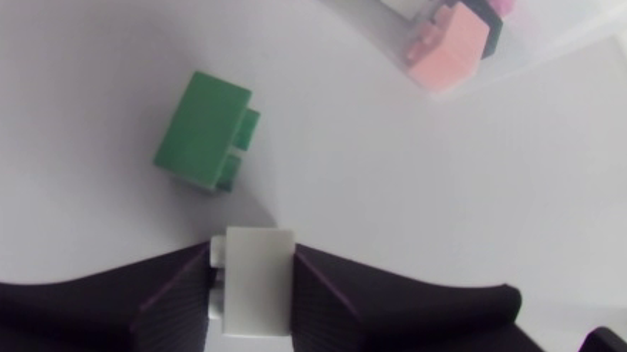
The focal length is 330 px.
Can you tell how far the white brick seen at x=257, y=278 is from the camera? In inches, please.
Approx. 3.5 in.

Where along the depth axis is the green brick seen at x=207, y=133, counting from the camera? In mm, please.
Approx. 87 mm.

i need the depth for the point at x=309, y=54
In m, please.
Approx. 0.134 m.

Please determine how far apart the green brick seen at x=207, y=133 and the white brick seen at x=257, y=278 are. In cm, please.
Approx. 4.4 cm.

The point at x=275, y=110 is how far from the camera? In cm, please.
Approx. 12.6 cm.

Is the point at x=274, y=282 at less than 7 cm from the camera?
No.

